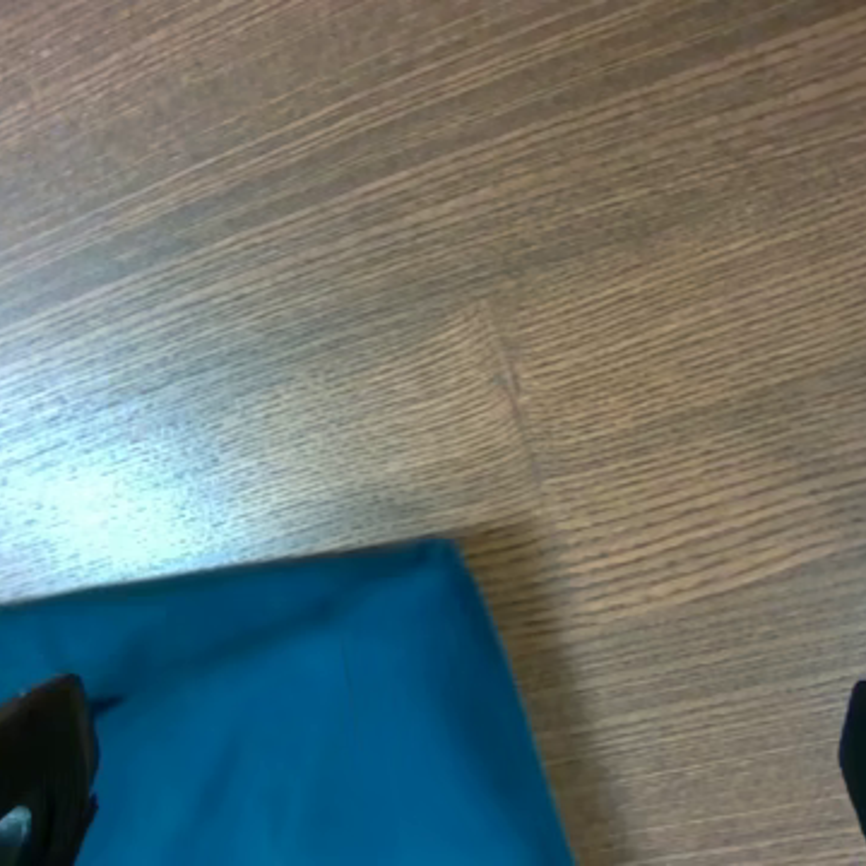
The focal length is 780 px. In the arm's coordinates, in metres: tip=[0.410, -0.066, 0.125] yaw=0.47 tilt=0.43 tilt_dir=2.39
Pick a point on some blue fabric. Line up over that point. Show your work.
Blue fabric: pixel (313, 737)
Going straight down, the gripper lands at: (561, 537)
Gap right in the picture ≈ -0.076 m
Gap up in the picture ≈ -0.064 m
Picture right, in the arm's axes = (cos(yaw), sin(yaw)) = (cos(0.47), sin(0.47)) = (0.892, 0.453)
Picture up, in the arm's axes = (-sin(yaw), cos(yaw)) = (-0.453, 0.892)
Move = gap right × picture right + gap up × picture up = -0.076 × (0.892, 0.453) + (-0.064) × (-0.453, 0.892) = (-0.039, -0.092) m
Goal = tip + move = (0.410, -0.066) + (-0.039, -0.092) = (0.371, -0.158) m
Distance to move = √((-0.039)² + (-0.092)²) = 0.100 m
Already lined up (within 0.02 m)? 0.100 ≥ 0.02, so no
